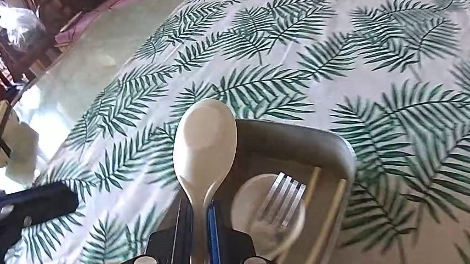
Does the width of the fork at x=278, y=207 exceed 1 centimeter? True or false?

True.

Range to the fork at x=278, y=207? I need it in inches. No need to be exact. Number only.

8

